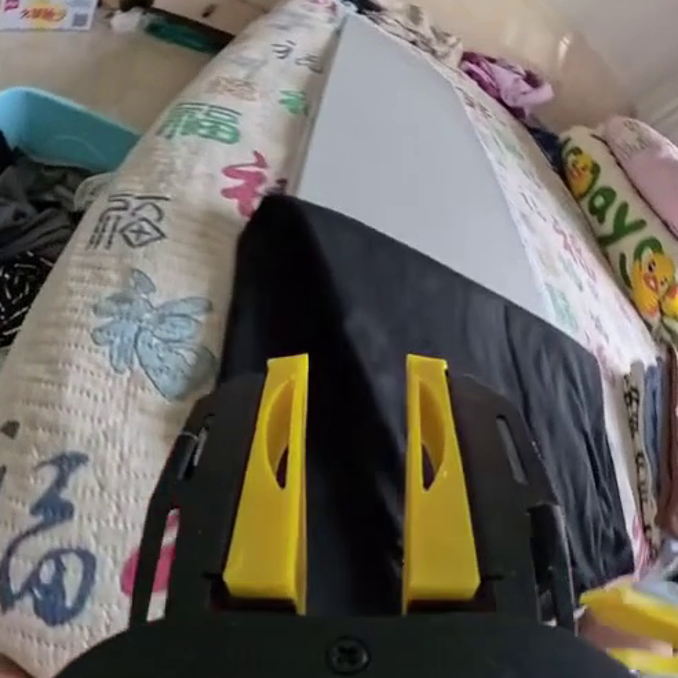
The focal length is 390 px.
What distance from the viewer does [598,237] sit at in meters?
1.359

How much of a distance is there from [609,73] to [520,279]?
7.941ft

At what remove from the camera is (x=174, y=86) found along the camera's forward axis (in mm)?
1157

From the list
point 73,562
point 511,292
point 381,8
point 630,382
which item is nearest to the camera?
point 73,562

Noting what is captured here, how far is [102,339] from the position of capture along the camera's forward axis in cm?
22.1

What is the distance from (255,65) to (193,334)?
55.5cm

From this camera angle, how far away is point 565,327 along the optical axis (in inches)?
26.24

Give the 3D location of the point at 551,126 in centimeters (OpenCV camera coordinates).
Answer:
(123.8, -126.7, 187.1)

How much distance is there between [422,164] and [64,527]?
66.4 cm

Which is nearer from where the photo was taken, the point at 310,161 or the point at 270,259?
the point at 270,259

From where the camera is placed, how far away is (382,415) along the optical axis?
25.3 cm

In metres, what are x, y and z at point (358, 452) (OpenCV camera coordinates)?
(0.013, 0.075, 0.249)

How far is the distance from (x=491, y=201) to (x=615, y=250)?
97.8 centimetres

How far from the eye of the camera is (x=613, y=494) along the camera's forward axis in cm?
48.0

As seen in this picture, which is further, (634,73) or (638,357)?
(634,73)

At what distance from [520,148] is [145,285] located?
1.548 m

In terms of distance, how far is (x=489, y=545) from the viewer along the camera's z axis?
0.064 meters

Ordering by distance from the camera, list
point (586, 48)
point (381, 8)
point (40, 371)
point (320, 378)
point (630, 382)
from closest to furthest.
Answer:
point (40, 371), point (320, 378), point (630, 382), point (381, 8), point (586, 48)

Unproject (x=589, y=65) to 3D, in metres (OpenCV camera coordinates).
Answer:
(1.528, -1.722, 1.734)

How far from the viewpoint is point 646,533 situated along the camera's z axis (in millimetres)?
522

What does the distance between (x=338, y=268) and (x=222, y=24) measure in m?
1.677

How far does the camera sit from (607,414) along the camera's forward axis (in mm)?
611

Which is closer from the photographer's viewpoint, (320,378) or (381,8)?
(320,378)
